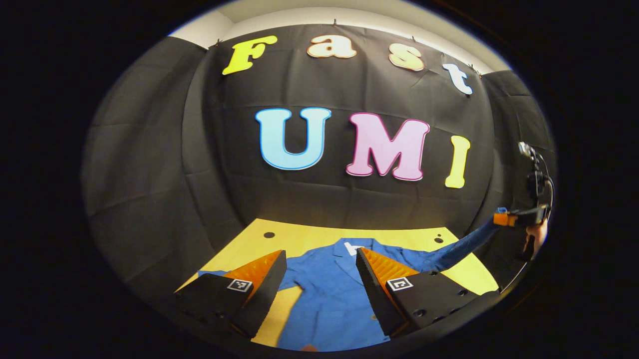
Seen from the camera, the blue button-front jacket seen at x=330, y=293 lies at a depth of 371 mm.
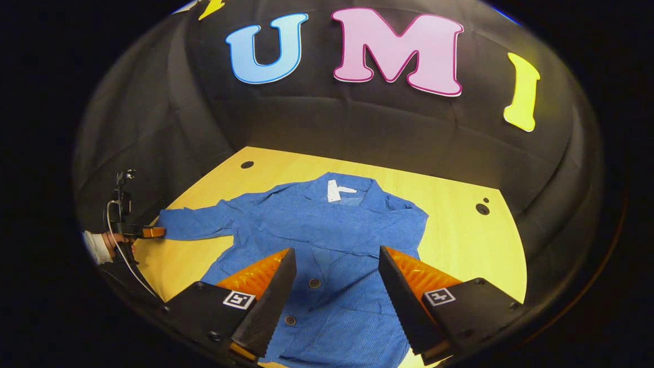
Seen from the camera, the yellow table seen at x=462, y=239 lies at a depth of 335 mm.
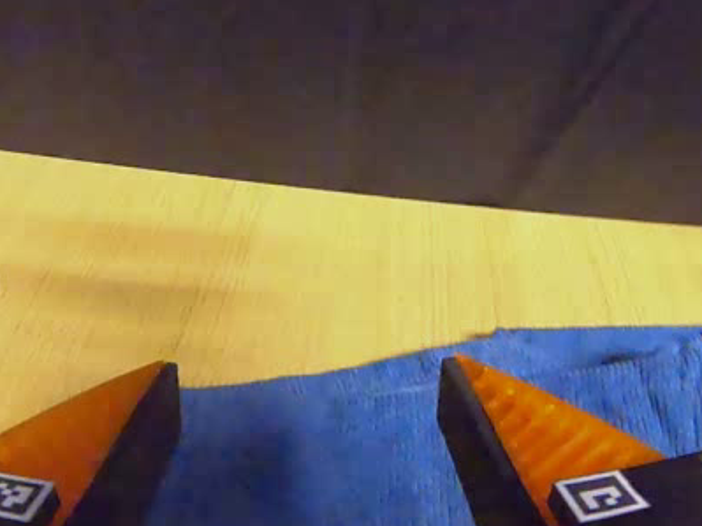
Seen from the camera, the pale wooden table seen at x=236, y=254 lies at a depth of 395 mm.
